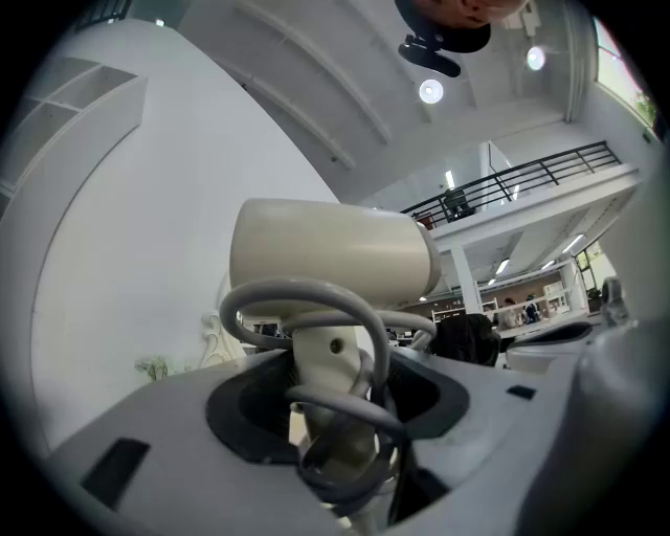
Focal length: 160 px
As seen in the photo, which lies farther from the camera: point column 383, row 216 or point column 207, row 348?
point column 207, row 348

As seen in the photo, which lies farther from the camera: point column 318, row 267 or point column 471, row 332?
point column 471, row 332

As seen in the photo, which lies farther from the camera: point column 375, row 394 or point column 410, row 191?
point column 410, row 191

